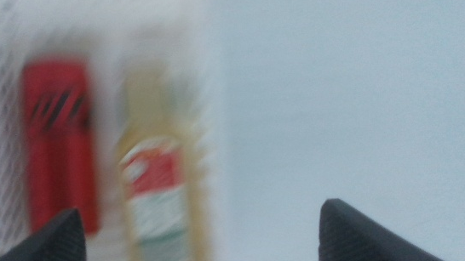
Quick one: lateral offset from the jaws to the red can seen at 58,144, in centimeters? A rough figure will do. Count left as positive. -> 10
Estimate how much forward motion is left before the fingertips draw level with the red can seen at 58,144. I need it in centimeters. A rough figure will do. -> 15
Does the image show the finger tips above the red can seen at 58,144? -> no
